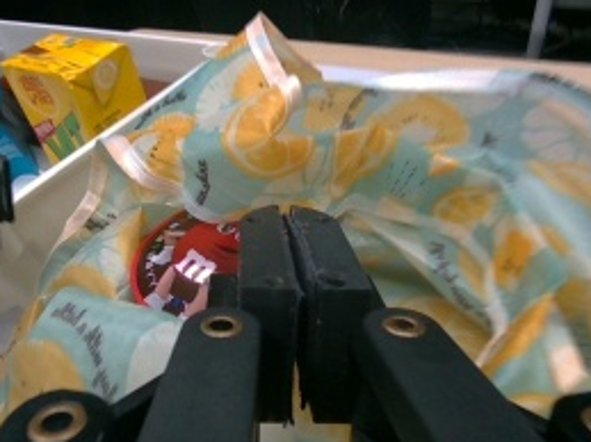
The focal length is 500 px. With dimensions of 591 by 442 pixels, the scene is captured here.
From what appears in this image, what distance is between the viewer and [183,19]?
4.948 feet

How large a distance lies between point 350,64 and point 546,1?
127.8cm

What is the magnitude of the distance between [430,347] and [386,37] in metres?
1.97

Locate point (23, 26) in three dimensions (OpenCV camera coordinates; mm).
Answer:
(-229, -165, 393)

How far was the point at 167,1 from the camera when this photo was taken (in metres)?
1.46

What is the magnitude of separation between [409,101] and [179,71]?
0.19 metres

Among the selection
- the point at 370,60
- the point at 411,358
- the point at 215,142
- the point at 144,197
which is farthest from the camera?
the point at 370,60

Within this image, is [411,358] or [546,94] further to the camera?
[546,94]

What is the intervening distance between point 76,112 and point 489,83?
18.8 centimetres

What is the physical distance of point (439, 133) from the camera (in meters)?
0.20

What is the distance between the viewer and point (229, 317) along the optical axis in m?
0.07

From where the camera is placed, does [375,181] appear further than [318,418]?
Yes

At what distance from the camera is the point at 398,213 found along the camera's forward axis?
0.685ft

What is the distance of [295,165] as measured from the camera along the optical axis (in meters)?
0.16

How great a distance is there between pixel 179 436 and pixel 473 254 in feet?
0.54

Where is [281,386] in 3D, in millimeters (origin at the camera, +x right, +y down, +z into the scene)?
(-2, 27, 81)

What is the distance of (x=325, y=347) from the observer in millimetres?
80

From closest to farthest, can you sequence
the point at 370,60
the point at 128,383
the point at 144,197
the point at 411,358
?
the point at 411,358 → the point at 128,383 → the point at 144,197 → the point at 370,60

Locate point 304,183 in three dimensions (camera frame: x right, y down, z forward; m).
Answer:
(0.003, -0.013, 0.169)

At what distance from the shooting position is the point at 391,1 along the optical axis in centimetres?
175.2

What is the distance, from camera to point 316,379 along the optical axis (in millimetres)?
81

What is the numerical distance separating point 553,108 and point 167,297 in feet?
0.47

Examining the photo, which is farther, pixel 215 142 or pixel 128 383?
pixel 215 142
